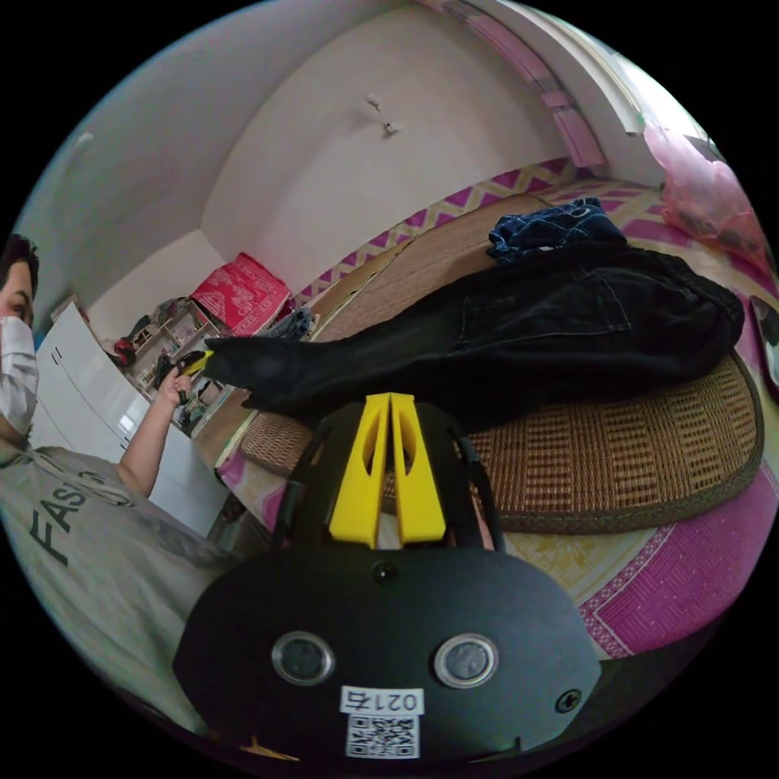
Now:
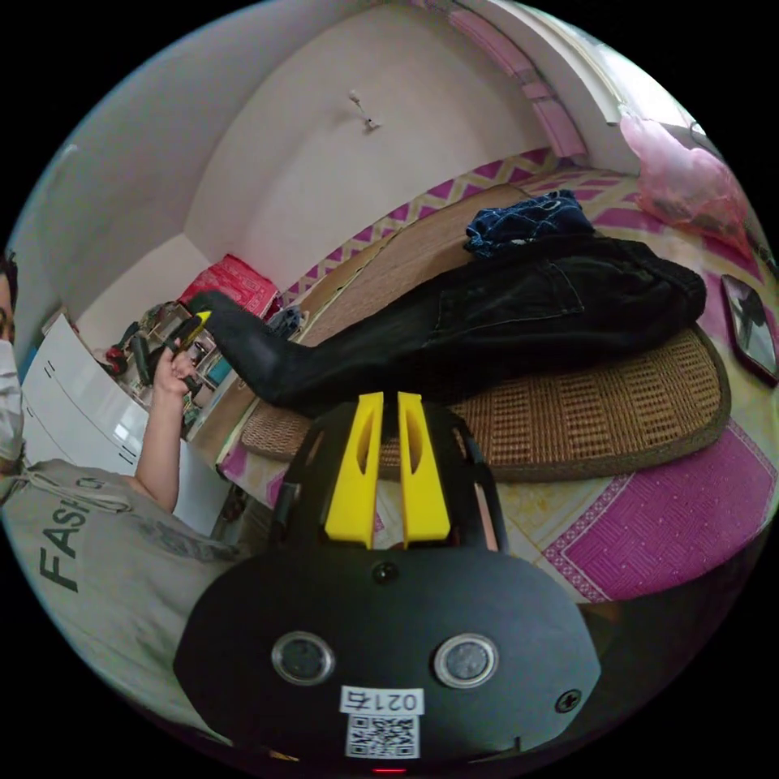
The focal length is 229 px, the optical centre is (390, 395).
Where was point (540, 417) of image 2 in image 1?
[582, 454]
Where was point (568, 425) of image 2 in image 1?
[614, 466]
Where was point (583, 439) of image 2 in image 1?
[629, 483]
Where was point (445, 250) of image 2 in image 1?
[464, 256]
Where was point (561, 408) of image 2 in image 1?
[605, 444]
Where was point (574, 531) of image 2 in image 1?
[610, 588]
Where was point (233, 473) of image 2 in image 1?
[231, 480]
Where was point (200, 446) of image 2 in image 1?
[202, 446]
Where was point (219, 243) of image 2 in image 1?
[234, 242]
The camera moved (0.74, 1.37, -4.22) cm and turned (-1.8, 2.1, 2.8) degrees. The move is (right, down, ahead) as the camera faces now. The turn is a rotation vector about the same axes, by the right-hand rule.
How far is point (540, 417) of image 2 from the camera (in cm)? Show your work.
In image 1: (582, 454)
Lens distortion: too large to triangulate
Estimated depth ≈ 18.9 cm
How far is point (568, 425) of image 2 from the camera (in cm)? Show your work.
In image 1: (614, 466)
Lens distortion: too large to triangulate
Estimated depth ≈ 16.6 cm
